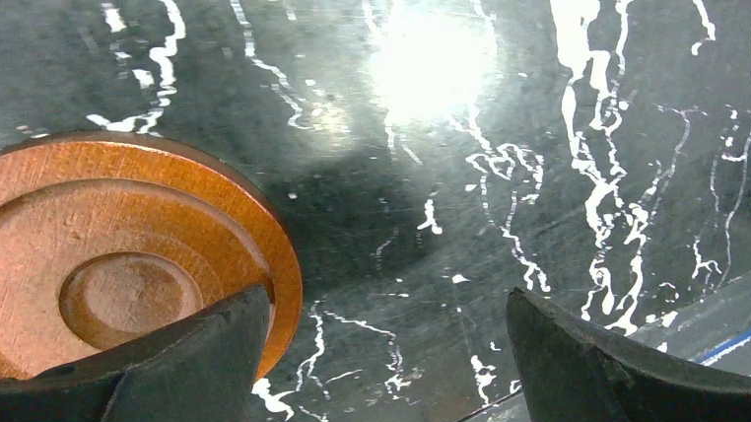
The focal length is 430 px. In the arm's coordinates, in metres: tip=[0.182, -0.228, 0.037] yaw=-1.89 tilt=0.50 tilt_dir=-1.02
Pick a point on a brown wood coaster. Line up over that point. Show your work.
Brown wood coaster: at (131, 231)
Going straight down, the gripper lands at: (367, 259)
Gap right in the image ≈ -0.076 m
Gap up in the image ≈ 0.027 m
Image right, in the arm's axes = (cos(yaw), sin(yaw)) = (cos(-1.89), sin(-1.89)) = (-0.314, -0.949)
Image up, in the arm's axes = (-sin(yaw), cos(yaw)) = (0.949, -0.314)
Move = gap right · image right + gap up · image up = -0.076 · (-0.314, -0.949) + 0.027 · (0.949, -0.314) = (0.049, 0.064) m
Target = tip + move = (0.182, -0.228) + (0.049, 0.064) = (0.231, -0.164) m
Distance to move = √(0.049² + 0.064²) = 0.081 m
Lined up before moving (within 0.02 m)? 0.081 ≥ 0.02, so no
